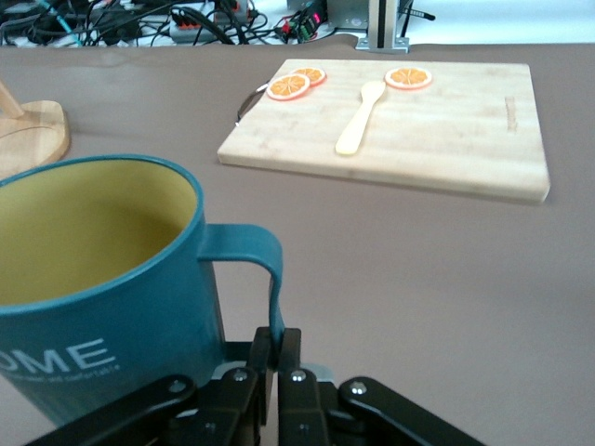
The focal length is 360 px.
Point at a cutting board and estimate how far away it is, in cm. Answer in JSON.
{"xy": [461, 134], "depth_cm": 37.5}
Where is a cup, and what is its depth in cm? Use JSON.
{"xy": [110, 250], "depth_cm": 16.7}
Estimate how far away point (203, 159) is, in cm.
42.7
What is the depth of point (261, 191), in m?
0.376
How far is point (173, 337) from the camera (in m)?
0.120
